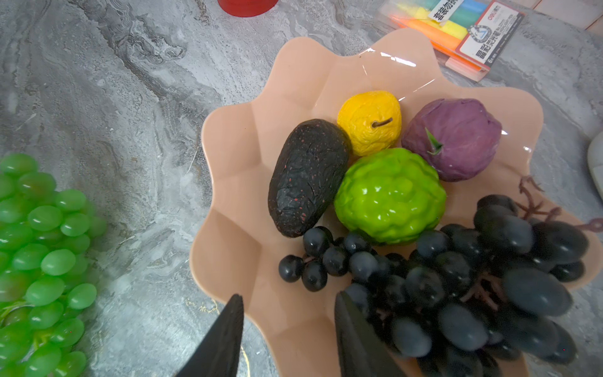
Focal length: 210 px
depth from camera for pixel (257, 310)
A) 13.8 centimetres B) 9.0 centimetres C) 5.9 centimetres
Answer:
A
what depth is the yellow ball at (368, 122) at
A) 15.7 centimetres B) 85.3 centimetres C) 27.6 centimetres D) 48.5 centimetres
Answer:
A
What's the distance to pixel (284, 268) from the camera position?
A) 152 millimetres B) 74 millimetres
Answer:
A
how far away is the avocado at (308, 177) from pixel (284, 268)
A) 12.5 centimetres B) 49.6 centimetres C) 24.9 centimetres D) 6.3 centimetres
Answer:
D
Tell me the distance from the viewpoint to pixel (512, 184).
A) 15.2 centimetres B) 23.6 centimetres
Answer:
A
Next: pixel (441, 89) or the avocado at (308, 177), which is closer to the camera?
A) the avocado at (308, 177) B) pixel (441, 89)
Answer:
A
